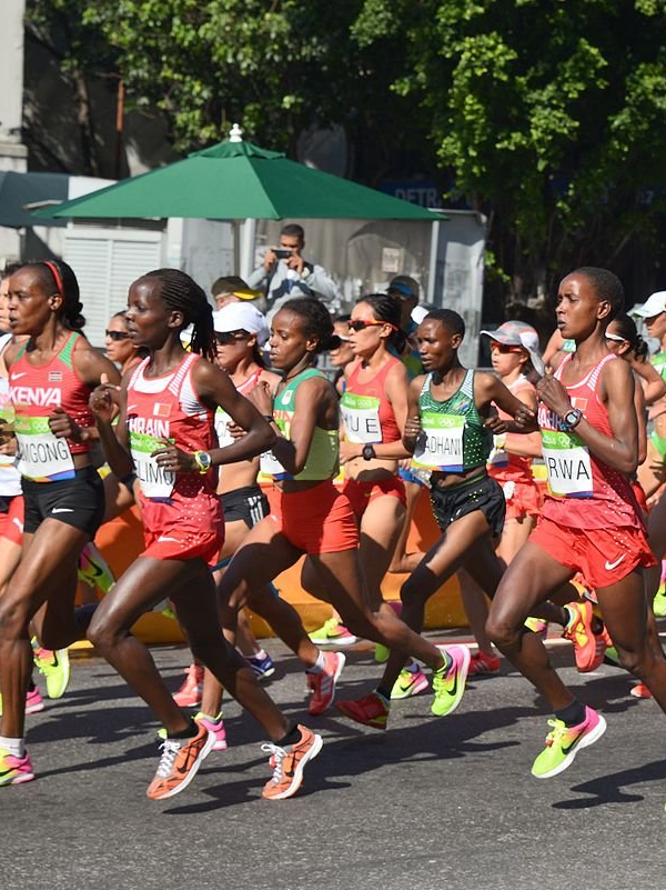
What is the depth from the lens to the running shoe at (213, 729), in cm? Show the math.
Edge pixels: (200, 711), (223, 750)
Physical span across the line of sight ≈ 17.4 cm
Apparent span = √((223 − 200)² + (750 − 711)²) = 45 px
Focal length ≈ 1860 px
Depth = focal length × physical span / apparent span = 1860 × 17.4 / 45 = 719.2 cm
